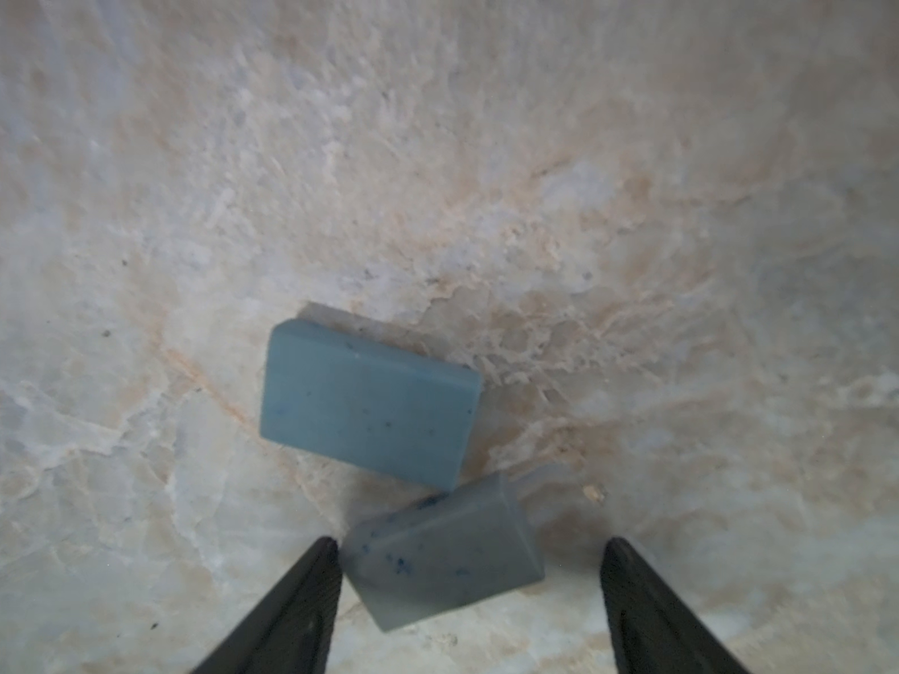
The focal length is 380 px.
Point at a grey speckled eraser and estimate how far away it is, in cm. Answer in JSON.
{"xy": [443, 562], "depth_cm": 9.1}
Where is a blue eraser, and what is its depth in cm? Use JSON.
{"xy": [365, 403], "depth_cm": 8.1}
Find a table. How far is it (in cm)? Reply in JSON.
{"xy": [722, 237], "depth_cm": 7.6}
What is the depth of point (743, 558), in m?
0.097
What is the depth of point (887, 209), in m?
0.073
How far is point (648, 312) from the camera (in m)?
0.081
